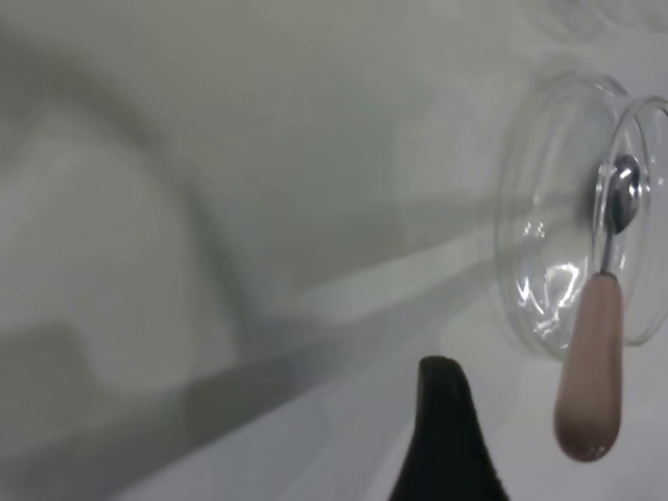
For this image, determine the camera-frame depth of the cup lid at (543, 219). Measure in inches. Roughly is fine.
8 inches.

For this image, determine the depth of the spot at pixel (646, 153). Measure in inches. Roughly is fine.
10 inches.

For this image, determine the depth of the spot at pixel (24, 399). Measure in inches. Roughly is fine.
4 inches.

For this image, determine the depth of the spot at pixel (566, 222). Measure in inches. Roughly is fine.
8 inches.

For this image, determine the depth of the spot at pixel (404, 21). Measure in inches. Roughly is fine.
6 inches.

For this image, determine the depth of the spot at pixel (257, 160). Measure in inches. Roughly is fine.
5 inches.

